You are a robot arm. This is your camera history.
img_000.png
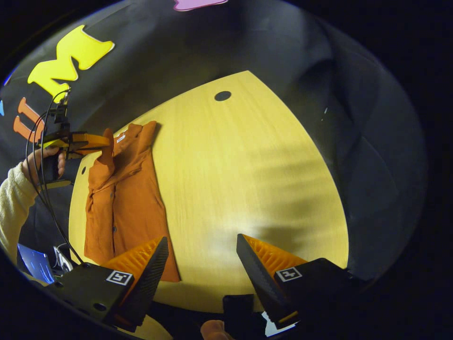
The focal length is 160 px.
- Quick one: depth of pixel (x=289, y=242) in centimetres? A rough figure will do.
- approx. 20 cm
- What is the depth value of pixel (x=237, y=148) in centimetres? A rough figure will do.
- approx. 31 cm
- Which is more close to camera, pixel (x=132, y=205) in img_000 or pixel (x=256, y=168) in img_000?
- pixel (x=256, y=168) in img_000
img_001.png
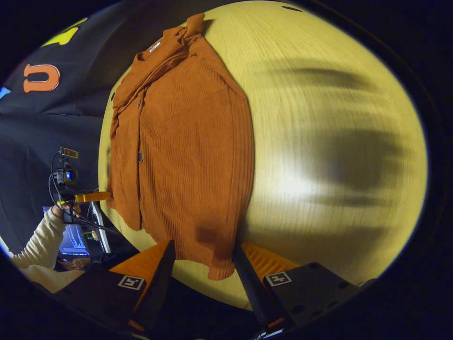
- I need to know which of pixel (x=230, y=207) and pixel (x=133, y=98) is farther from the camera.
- pixel (x=133, y=98)
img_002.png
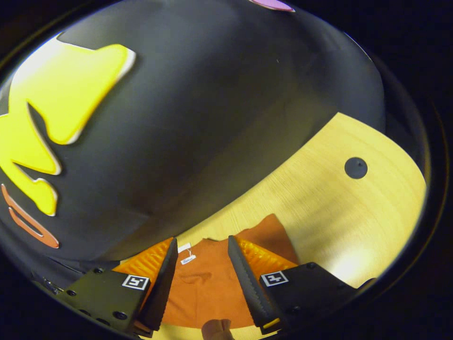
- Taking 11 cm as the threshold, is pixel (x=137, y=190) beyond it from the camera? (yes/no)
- yes
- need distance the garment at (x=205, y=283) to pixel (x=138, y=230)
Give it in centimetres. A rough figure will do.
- approx. 24 cm
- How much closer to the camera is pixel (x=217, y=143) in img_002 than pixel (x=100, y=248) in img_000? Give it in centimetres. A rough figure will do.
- 6 cm
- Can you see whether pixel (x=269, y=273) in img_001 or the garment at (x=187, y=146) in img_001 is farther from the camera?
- the garment at (x=187, y=146) in img_001
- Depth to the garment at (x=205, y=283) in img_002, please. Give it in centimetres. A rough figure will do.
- approx. 28 cm
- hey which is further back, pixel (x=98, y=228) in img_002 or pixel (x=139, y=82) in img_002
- pixel (x=98, y=228) in img_002
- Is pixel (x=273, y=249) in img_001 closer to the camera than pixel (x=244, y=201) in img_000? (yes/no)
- yes
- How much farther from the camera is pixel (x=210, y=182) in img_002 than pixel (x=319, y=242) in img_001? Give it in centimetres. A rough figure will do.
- 21 cm
